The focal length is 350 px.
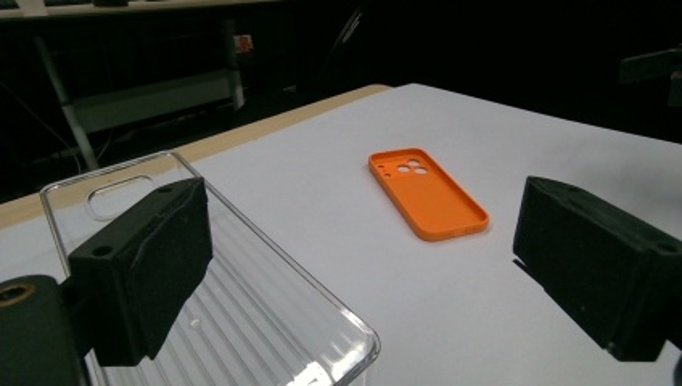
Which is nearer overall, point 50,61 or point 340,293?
point 340,293

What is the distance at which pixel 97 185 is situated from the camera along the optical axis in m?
0.428

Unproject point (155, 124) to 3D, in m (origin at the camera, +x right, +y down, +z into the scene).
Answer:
(-1.101, -0.406, 2.075)

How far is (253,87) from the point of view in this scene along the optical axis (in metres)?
2.480

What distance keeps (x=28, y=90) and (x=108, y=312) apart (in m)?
1.838

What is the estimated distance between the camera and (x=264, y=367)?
0.213m

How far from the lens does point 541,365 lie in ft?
0.716

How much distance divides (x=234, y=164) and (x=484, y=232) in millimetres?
298

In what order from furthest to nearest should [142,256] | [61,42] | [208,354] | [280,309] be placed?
[61,42] > [280,309] > [208,354] > [142,256]

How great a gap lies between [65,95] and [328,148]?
1.374m

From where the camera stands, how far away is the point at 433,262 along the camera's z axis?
11.58 inches

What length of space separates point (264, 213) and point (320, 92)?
659mm

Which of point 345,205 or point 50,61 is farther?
point 50,61

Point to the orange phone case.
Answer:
(428,192)

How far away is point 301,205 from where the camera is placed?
0.362 m

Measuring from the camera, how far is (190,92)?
1723 mm

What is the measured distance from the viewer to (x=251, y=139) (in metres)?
0.545

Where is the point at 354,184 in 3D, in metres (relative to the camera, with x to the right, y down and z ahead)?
(0.018, -0.009, 0.397)

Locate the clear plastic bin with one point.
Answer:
(232,296)
